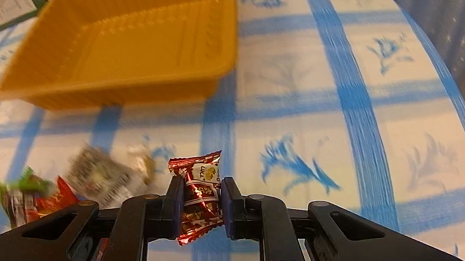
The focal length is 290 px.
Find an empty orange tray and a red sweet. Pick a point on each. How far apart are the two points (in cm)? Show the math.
Empty orange tray: at (140, 47), depth ≈ 34.4 cm
Red sweet: at (199, 192), depth ≈ 13.8 cm
Gap in the image plane ≈ 13.9 cm
Depth gap = 34.4 - 13.8 = 20.6 cm
Straight-line distance = √(gap in the image plane² + depth gap²) = √(13.9² + 20.6²) = 24.9 cm
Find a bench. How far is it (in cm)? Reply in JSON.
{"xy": [340, 86], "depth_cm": 24.3}
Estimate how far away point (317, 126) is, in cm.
22.7
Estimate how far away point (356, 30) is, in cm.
27.7
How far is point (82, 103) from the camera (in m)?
0.297
